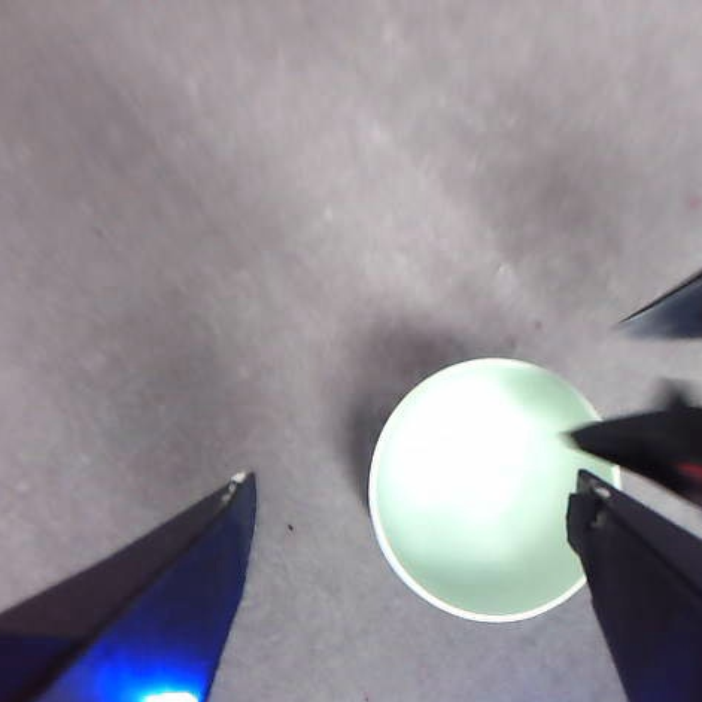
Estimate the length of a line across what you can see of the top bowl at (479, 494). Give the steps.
Actual size ≈ 15.5 cm
Edge pixels: (443, 610), (536, 365)
Apparent size = √((536 - 443)² + (610 - 365)²) = 262 px
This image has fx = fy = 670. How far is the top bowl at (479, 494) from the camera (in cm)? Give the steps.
Distance = focal length · actual size / apparent size = 670 · 15.5 / 262 = 39.6 cm
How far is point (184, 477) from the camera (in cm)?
43.4
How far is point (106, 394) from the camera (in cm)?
44.5
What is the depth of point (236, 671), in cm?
7.9
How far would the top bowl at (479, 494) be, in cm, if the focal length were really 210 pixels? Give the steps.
Distance = focal length · actual size / apparent size = 210 · 15.5 / 262 = 12.4 cm
